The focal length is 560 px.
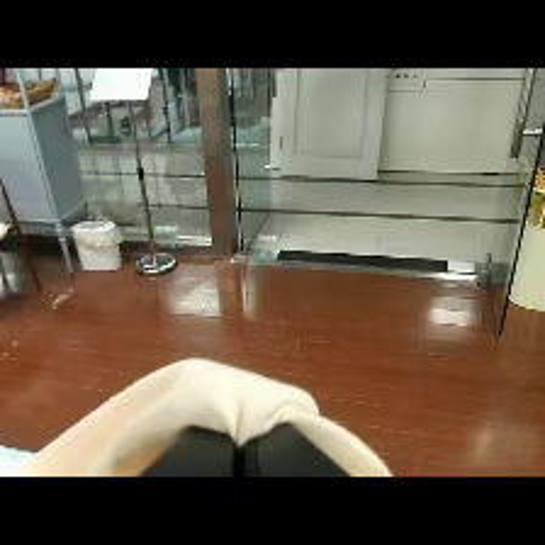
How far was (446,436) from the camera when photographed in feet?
7.976

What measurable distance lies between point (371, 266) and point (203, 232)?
125.3cm

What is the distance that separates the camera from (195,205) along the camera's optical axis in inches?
160.33

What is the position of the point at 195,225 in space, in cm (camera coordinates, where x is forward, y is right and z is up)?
(414.5, -30.1, 58.4)

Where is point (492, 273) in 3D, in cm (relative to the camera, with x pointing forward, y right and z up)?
(344.2, 157.8, 18.4)

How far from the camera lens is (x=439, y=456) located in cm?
234.1

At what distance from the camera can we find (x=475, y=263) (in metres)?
3.523

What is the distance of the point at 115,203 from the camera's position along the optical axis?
165.50 inches

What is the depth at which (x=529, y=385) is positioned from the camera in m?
2.674

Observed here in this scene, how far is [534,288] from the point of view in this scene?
10.060ft

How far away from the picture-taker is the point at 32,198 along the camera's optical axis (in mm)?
3725

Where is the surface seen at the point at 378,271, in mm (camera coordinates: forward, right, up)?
(3690, 939, 213)

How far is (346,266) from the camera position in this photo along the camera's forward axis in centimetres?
376.3
